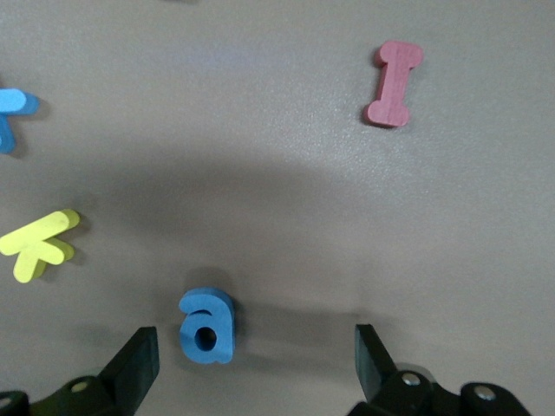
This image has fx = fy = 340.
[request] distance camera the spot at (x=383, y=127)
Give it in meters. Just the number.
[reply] 0.141
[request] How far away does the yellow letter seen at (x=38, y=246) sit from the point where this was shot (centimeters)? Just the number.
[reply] 14.1
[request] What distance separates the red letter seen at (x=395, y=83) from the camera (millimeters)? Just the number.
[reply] 132
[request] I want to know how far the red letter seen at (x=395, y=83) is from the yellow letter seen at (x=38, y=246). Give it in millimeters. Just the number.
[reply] 162
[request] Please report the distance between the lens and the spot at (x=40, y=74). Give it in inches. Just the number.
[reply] 5.4
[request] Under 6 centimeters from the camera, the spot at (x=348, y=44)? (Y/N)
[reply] N
